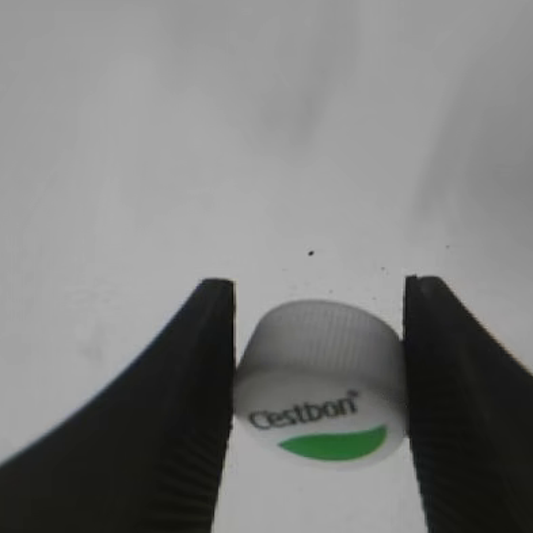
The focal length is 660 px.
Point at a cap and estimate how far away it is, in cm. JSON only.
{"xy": [322, 383], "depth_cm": 10.2}
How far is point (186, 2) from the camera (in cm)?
15.3
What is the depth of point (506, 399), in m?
0.080
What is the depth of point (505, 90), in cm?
15.2
